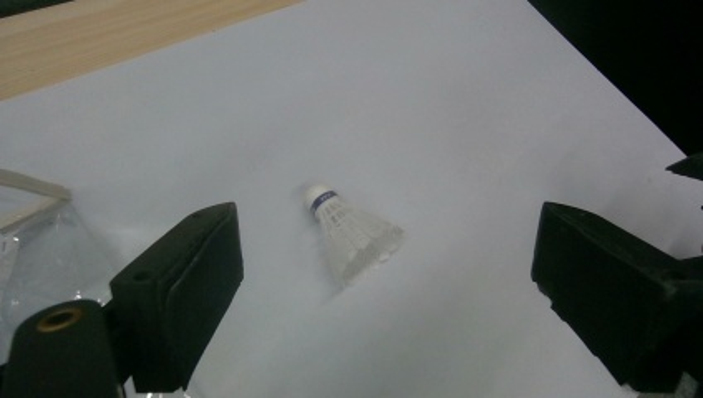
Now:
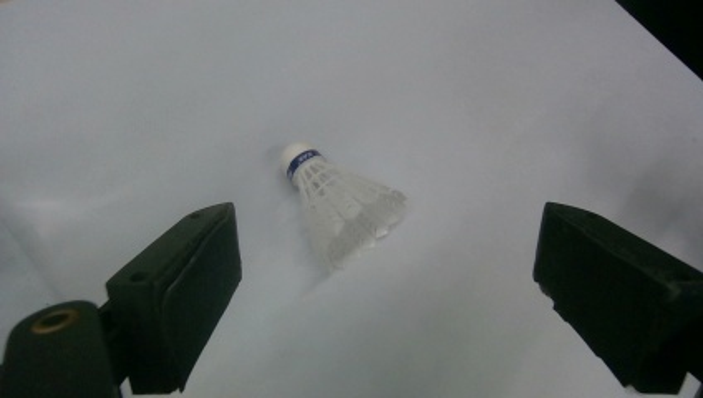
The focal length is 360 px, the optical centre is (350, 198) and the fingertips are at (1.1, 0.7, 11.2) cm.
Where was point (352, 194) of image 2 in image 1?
[362, 229]
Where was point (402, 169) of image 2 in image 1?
[402, 205]
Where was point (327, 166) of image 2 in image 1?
[343, 205]
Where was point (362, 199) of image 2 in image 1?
[370, 233]
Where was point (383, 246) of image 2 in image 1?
[386, 266]
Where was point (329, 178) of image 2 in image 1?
[344, 215]
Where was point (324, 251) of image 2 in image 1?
[339, 271]
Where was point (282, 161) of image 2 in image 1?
[306, 199]
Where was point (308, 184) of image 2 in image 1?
[327, 218]
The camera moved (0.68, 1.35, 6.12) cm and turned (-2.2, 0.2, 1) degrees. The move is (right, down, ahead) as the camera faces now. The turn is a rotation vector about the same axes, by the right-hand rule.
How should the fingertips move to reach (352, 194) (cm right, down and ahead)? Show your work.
Same point in image 1: (362, 229)
Lens distortion: small
Corrected for the turn = (362, 229) rotated by (2.2, -0.2, -1) degrees = (361, 215)
Shift in y = 215 - 194 = 21 px
Pixels from centre = 215 - 198 = 17 px
Depth = (focal length * move down - pixels from centre * move ahead) / shift = (360 * 1.35 - 17 * 6.12) / 21 = (486 - 104.04) / 21 = 381.96 / 21 = 18.2 cm
Right of the camera = (x - centre x) * depth / focal length = (352 - 350) * 18.2 / 360 = 0.1 cm
Down from the camera = (y - centre y) * depth / focal length = (194 - 198) * 18.2 / 360 = -0.2 cm
From the fingertips = (right, down, depth) - fingertips = (0.1, -0.2, 18.2) - (1.1, 0.7, 11.2) = (-1.0, -0.9, 7.0) cm
If I closed now, would that point be between the fingertips? no
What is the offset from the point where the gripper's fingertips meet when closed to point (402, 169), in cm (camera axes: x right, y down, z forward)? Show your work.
Same point in image 1: (402, 205)
Lens distortion: small
Corrected for the turn = (402, 205) rotated by (2.2, -0.2, -1) degrees = (401, 190)
Shift in y = 190 - 169 = 21 px
Pixels from centre = 190 - 198 = -8 px
Depth = (focal length * move down - pixels from centre * move ahead) / shift = (360 * 1.35 - (-8) * 6.12) / 21 = (486 - (-48.96)) / 21 = 534.96 / 21 = 25.5 cm
Right of the camera = (x - centre x) * depth / focal length = (402 - 350) * 25.5 / 360 = 3.7 cm
Down from the camera = (y - centre y) * depth / focal length = (169 - 198) * 25.5 / 360 = -2.1 cm
From the fingertips = (right, down, depth) - fingertips = (3.7, -2.1, 25.5) - (1.1, 0.7, 11.2) = (2.6, -2.8, 14.3) cm
If I closed now, would that point be between the fingertips? no
